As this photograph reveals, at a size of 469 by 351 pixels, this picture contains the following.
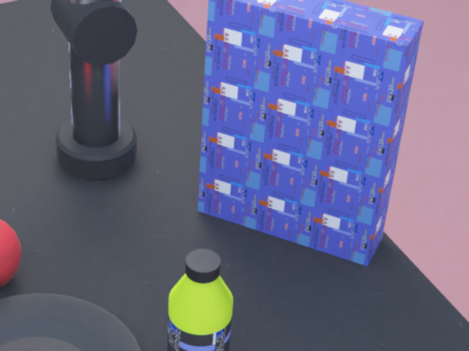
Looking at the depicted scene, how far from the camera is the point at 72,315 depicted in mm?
1040

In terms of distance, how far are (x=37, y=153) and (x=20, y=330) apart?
0.295 meters

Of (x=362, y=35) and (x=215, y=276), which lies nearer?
(x=215, y=276)

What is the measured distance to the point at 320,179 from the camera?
1.101 metres

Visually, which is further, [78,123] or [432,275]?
[432,275]

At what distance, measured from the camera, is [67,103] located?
4.433 ft

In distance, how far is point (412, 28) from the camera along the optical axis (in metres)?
0.998

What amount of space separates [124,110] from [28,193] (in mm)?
198

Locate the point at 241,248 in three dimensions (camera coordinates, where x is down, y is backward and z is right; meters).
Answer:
(0.080, -1.152, 0.008)

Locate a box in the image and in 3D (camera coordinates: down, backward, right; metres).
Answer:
(305, 118), at (-0.057, -1.066, 0.071)

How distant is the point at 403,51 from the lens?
979mm

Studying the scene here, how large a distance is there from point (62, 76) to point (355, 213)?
487 millimetres

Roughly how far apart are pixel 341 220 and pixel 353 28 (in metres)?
0.225

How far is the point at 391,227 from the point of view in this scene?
8.545ft

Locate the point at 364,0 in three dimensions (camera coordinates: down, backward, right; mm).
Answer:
(-579, -3520, 429)

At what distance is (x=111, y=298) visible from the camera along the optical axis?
108.1 cm

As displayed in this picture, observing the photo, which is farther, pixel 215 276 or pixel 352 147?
pixel 352 147

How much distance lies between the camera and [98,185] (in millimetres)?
1224
